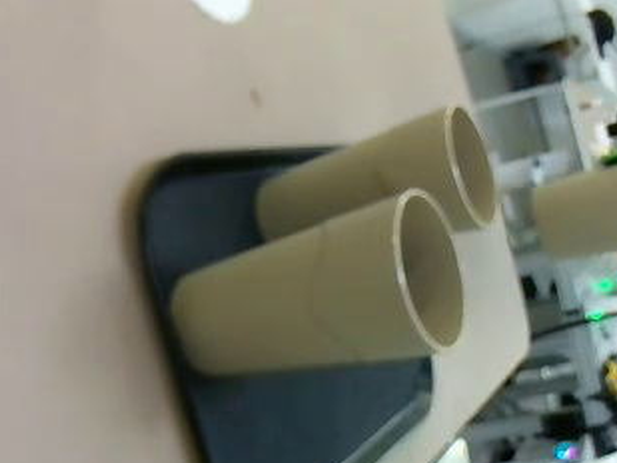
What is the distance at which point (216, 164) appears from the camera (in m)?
0.492

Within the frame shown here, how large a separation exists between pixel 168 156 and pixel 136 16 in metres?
0.099

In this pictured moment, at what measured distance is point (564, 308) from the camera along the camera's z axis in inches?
90.38

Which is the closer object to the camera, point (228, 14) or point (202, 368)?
point (202, 368)

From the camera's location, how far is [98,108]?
1.379ft

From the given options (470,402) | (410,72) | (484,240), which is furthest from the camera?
(484,240)

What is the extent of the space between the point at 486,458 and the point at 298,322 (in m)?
2.643

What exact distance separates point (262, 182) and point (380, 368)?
0.202 metres

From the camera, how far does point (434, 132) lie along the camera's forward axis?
0.447 meters

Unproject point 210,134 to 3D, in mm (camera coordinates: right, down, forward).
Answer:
(-69, -69, 508)

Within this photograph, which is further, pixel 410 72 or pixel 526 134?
pixel 526 134

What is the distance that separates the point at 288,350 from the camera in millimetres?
384

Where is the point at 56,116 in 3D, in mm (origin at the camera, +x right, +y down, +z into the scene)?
(-142, -67, 392)

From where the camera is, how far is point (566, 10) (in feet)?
12.990

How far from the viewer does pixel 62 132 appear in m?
0.392

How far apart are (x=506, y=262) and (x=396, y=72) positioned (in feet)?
1.148

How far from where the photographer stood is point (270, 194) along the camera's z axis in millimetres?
520

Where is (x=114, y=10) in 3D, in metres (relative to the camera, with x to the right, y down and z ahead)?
(-0.127, -0.145, 0.450)

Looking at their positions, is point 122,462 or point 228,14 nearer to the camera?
point 122,462

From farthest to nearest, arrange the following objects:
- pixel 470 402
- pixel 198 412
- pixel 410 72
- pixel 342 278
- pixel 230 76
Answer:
pixel 410 72 → pixel 470 402 → pixel 230 76 → pixel 198 412 → pixel 342 278

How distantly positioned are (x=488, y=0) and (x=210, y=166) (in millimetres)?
3795

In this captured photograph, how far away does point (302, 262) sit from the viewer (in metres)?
0.369

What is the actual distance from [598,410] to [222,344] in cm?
213.9
